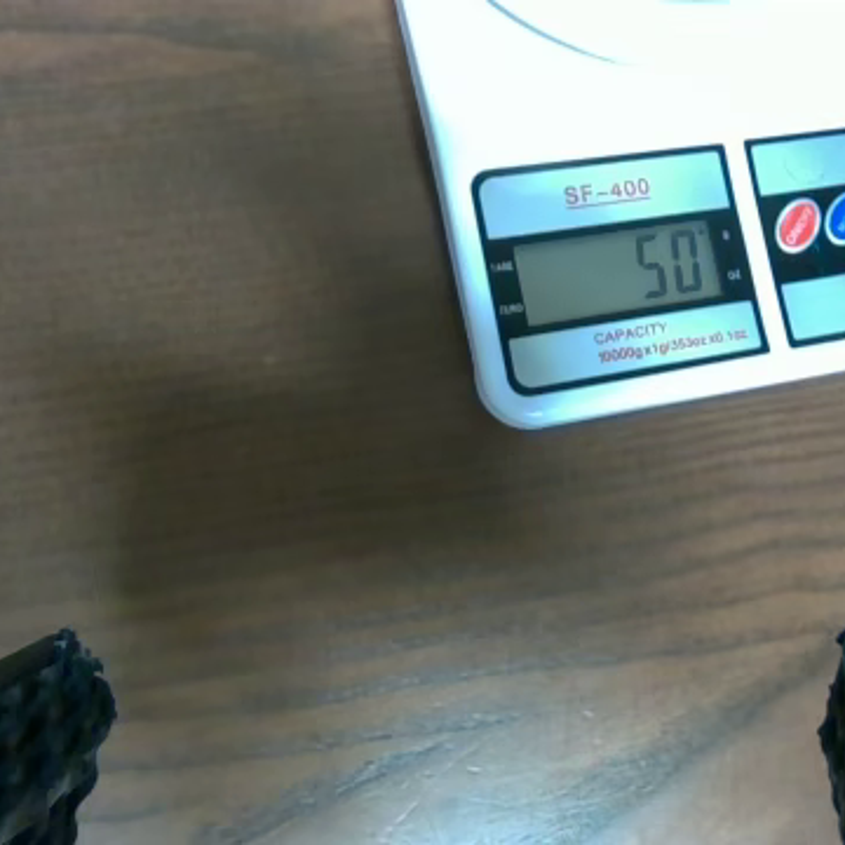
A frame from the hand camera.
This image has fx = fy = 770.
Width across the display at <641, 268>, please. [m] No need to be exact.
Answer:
0.02 m.
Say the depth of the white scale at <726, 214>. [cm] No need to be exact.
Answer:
19 cm.
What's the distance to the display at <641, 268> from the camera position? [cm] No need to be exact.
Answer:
19 cm.
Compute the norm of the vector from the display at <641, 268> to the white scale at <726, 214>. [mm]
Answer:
28 mm.
